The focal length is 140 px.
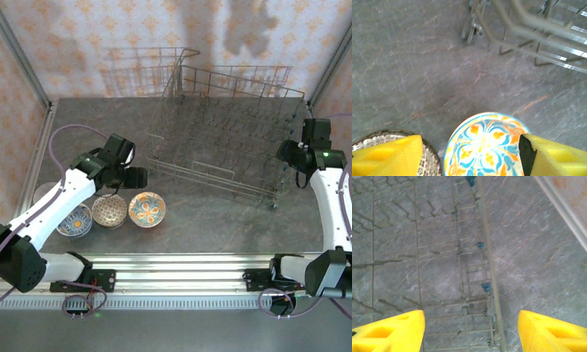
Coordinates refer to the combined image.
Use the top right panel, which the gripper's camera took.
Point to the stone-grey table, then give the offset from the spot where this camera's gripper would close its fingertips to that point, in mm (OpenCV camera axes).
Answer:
[407,73], offset (-96, -57, 133)

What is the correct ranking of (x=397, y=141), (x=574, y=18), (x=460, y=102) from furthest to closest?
(x=574, y=18), (x=460, y=102), (x=397, y=141)

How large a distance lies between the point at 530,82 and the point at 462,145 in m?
0.16

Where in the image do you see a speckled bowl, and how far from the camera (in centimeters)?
(377, 137), 15.4 centimeters

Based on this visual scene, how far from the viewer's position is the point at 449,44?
0.24 meters

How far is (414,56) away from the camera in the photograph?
227 mm

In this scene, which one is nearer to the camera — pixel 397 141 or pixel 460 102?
pixel 397 141

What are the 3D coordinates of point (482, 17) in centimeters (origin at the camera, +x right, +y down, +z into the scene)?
(2.4, -12.1, 24.4)

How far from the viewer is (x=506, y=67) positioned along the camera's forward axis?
0.835 ft

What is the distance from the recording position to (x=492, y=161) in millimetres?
224

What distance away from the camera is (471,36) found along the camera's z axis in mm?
242

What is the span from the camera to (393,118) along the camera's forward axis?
0.22 metres

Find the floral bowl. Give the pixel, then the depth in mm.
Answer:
[486, 143], 227 mm

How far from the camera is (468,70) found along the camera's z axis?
0.24 metres

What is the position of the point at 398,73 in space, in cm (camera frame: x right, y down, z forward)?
(-10.7, -2.4, 22.4)

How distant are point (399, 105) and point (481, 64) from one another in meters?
0.15

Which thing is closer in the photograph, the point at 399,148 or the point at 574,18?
the point at 399,148

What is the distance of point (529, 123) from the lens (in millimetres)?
266

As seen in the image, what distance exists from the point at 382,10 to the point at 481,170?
28.7 centimetres

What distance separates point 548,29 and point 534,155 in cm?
8.0
